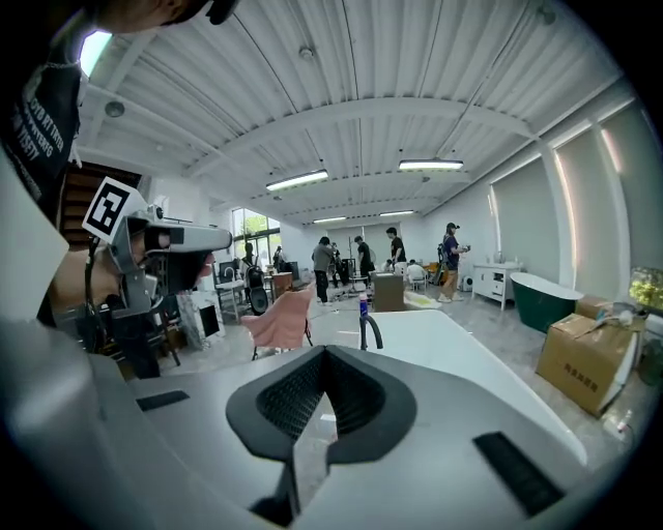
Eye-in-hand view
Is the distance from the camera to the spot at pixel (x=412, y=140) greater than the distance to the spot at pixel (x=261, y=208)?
no
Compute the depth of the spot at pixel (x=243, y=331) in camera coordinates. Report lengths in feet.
7.6 feet
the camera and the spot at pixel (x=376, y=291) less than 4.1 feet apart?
no
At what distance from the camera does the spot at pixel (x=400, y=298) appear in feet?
7.6 feet
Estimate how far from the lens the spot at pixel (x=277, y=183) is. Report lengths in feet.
8.3 feet
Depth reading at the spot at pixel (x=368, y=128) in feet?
5.6 feet
